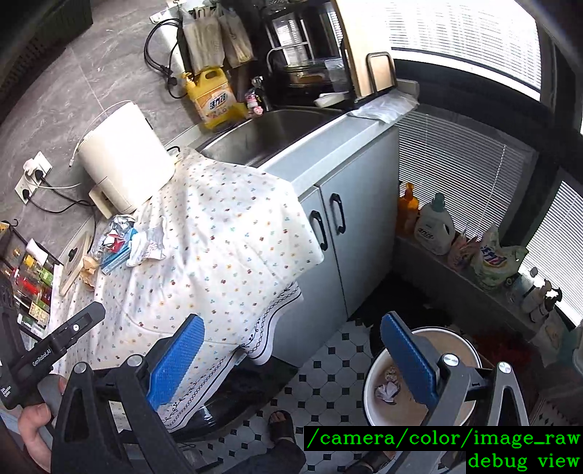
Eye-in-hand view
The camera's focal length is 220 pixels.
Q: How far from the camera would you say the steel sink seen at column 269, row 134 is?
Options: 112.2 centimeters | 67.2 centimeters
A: 67.2 centimeters
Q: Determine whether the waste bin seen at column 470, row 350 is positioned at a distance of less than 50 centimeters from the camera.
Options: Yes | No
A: Yes
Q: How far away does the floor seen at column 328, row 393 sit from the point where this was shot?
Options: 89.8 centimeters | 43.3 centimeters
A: 89.8 centimeters
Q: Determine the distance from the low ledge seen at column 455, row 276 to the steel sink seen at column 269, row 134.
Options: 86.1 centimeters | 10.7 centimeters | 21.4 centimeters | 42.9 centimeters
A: 86.1 centimeters
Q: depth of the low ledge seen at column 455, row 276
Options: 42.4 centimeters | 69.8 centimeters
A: 69.8 centimeters
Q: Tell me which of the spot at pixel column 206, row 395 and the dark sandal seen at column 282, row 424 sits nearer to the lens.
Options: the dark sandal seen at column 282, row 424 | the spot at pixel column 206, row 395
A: the spot at pixel column 206, row 395
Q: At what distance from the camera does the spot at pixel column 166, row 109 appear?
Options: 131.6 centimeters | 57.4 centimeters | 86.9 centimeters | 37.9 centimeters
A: 57.4 centimeters
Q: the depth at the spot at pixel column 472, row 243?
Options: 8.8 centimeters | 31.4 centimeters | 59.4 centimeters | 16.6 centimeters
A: 59.4 centimeters
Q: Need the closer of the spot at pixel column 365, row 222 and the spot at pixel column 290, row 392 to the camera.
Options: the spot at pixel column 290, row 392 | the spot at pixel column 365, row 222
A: the spot at pixel column 365, row 222
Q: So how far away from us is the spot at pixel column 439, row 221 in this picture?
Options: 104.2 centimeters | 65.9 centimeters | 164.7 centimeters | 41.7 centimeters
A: 65.9 centimeters
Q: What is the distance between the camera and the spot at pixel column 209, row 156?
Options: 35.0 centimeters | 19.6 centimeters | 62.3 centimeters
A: 62.3 centimeters
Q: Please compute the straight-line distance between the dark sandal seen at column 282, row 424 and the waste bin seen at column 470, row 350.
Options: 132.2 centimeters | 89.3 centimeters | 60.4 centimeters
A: 89.3 centimeters
